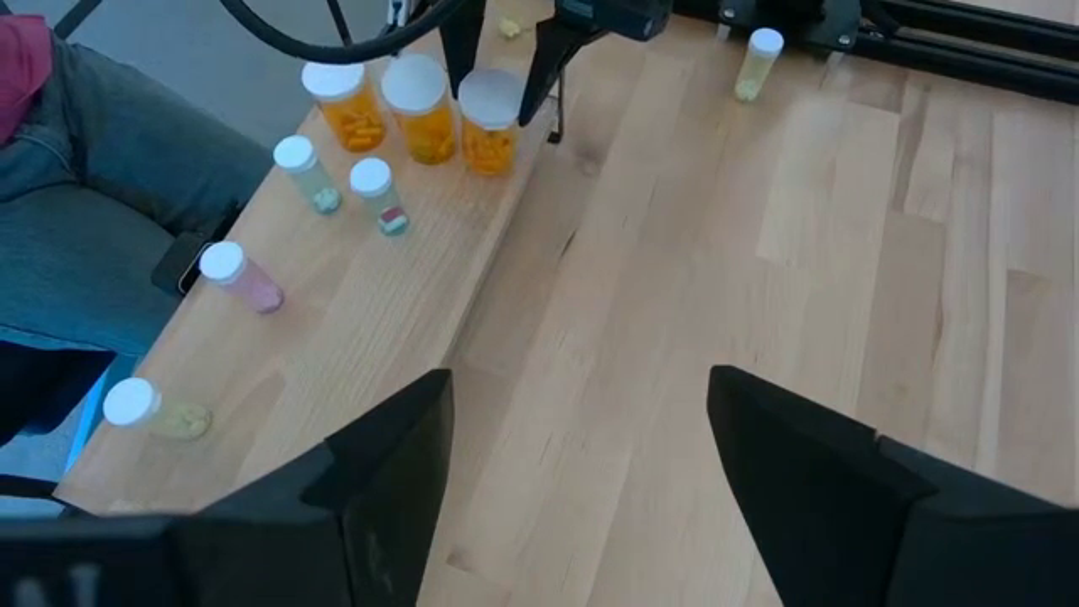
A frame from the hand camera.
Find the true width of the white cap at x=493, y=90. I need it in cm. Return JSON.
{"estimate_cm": 4.0}
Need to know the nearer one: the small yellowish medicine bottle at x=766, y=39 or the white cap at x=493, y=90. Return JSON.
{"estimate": "white cap"}
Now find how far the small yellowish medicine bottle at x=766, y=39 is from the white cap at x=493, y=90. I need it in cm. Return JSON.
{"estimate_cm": 24.9}
